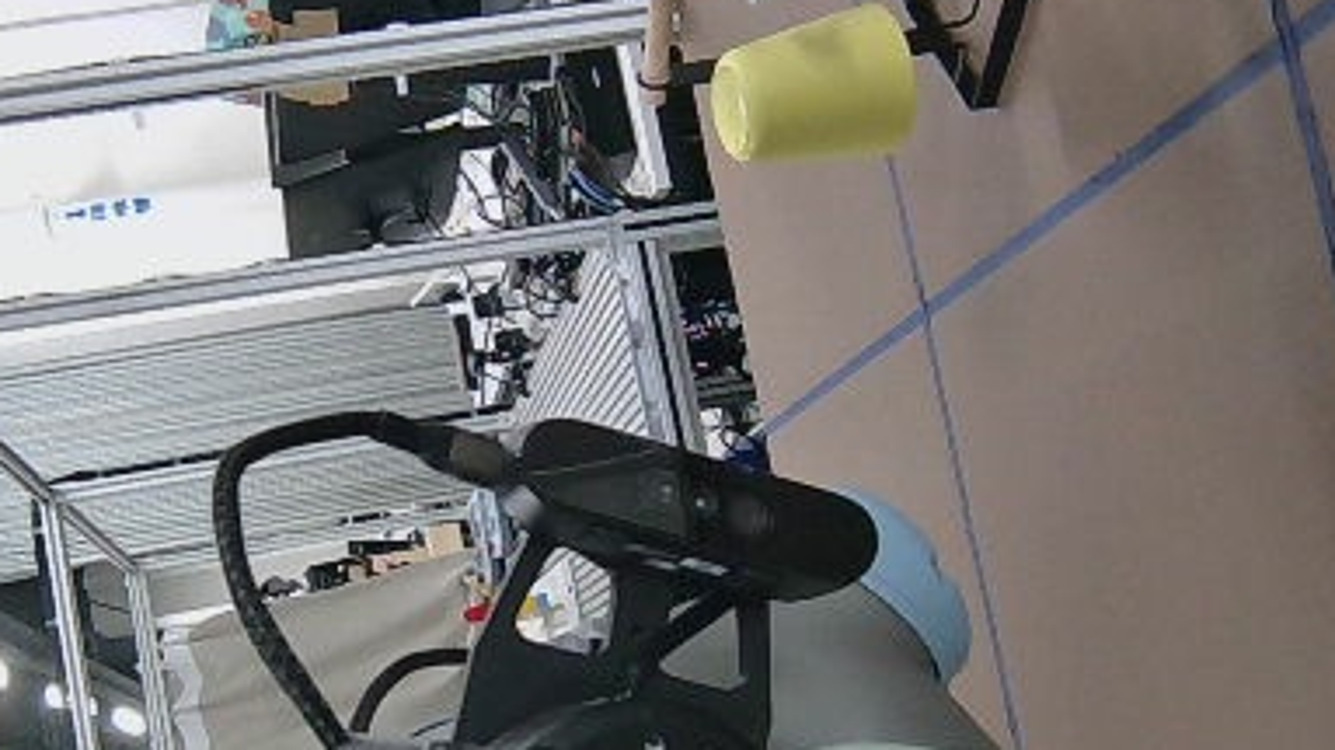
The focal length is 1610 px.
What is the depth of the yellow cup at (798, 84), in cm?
79.3
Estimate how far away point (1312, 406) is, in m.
0.653
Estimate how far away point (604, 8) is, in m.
1.410
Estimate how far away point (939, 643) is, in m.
0.498
